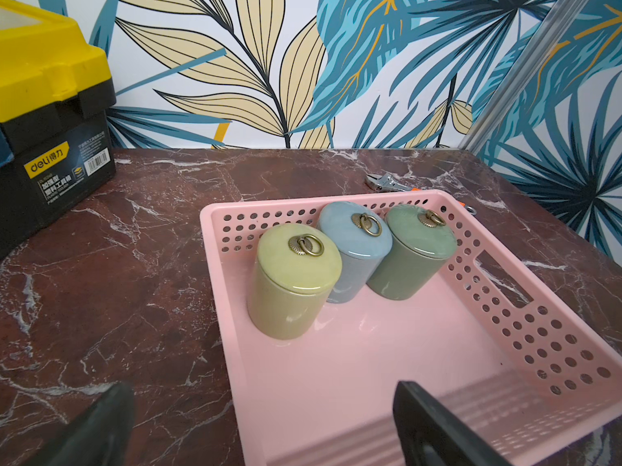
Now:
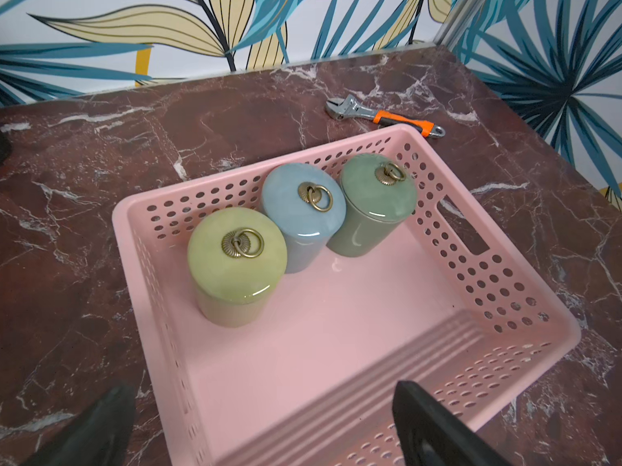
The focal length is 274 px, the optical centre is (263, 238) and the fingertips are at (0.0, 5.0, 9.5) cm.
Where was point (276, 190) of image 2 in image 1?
[331, 219]
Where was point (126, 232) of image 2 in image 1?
[209, 226]
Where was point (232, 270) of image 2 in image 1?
[297, 262]
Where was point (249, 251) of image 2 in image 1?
[312, 250]
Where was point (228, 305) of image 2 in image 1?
[288, 297]
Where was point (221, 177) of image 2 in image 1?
[285, 203]
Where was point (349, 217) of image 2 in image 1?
[395, 252]
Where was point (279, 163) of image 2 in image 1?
[332, 201]
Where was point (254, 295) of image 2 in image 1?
[313, 289]
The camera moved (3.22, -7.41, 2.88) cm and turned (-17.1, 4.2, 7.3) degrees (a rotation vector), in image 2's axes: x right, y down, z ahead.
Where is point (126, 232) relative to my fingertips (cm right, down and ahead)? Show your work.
Same point in image 1: (209, 226)
Lens distortion: small
Without the rotation = (209, 226) rotated by (17.1, -4.2, -7.3) degrees = (177, 149)
Disparity in y = 149 - 232 = -83 px
Pixels from centre = 149 - 238 = -89 px
Depth = (focal length · move down - pixels from centre · move ahead) / disparity = (274 · (-7.41) - (-89) · 2.88) / (-83) = (-2030.34 - (-256.32)) / (-83) = -1774.02 / (-83) = 21.4 cm
Right of the camera = (x - centre x) · depth / focal length = (126 - 263) · 21.4 / 274 = -10.7 cm
Down from the camera = (y - centre y) · depth / focal length = (232 - 238) · 21.4 / 274 = -0.5 cm
From the fingertips = (right, down, depth) - fingertips = (-10.7, -0.5, 21.4) - (0.0, 5.0, 9.5) = (-10.7, -5.5, 11.9) cm
Between the fingers? no
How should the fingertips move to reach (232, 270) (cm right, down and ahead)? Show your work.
Same point in image 1: (297, 262)
Lens distortion: small
Without the rotation = (297, 262) rotated by (17.1, -4.2, -7.3) degrees = (275, 176)
Disparity in y = 176 - 270 = -94 px
Pixels from centre = 176 - 238 = -62 px
Depth = (focal length · move down - pixels from centre · move ahead) / disparity = (274 · (-7.41) - (-62) · 2.88) / (-94) = (-2030.34 - (-178.56)) / (-94) = -1851.78 / (-94) = 19.7 cm
Right of the camera = (x - centre x) · depth / focal length = (232 - 263) · 19.7 / 274 = -2.2 cm
Down from the camera = (y - centre y) · depth / focal length = (270 - 238) · 19.7 / 274 = 2.3 cm
From the fingertips = (right, down, depth) - fingertips = (-2.2, 2.3, 19.7) - (0.0, 5.0, 9.5) = (-2.2, -2.7, 10.2) cm
Between the fingers? no
